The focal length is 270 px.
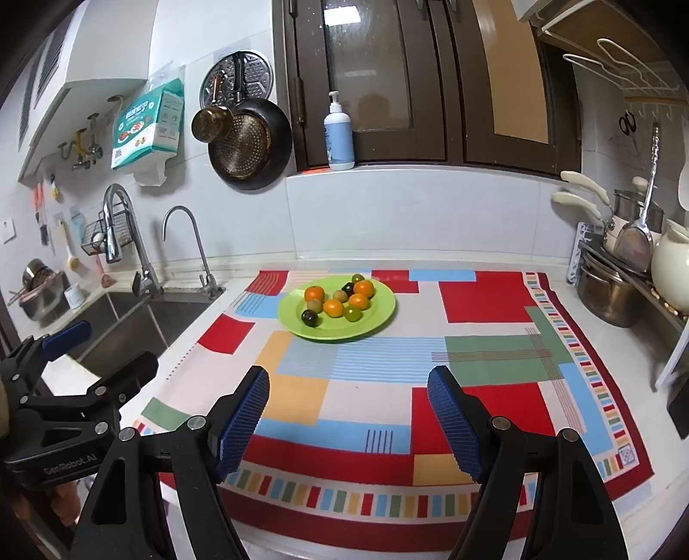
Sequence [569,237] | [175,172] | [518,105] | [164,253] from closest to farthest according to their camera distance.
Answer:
[518,105], [569,237], [175,172], [164,253]

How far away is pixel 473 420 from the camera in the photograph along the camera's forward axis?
0.239ft

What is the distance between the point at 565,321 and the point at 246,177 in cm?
74.1

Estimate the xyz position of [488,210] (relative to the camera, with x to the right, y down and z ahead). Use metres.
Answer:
(0.310, -0.190, 0.508)

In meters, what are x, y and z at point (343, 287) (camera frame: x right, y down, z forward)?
(-0.010, -0.019, 0.534)

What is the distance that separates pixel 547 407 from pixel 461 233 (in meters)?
0.41

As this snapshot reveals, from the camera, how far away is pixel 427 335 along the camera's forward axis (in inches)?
16.47

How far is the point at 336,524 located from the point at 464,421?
207mm

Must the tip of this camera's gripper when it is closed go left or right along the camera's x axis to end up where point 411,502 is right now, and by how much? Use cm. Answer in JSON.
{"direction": "right", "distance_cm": 5.9}

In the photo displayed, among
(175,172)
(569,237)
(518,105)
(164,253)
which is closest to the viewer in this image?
(518,105)

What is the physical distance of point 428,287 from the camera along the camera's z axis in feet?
1.80

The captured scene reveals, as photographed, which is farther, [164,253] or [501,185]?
[164,253]

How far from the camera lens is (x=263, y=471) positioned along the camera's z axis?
0.23 meters

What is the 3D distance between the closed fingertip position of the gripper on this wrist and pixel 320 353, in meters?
0.28

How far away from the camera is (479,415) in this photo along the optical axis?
0.07 metres

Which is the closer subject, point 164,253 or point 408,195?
point 408,195

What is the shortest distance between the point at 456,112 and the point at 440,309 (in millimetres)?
452

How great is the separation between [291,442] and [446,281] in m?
0.46

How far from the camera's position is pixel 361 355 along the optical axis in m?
0.39

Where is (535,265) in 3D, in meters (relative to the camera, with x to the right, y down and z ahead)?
(0.453, -0.075, 0.525)

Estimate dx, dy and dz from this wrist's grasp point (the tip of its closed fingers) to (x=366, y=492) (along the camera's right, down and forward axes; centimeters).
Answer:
(1.6, 15.6, 7.9)

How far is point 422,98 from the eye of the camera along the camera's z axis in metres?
0.46

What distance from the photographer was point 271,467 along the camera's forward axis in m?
0.24

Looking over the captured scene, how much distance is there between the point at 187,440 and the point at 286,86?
2.283 feet

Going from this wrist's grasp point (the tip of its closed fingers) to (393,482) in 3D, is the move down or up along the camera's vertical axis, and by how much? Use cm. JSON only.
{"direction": "down", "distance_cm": 15.0}

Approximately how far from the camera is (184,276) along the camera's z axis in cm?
72.3

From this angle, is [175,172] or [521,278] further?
[175,172]
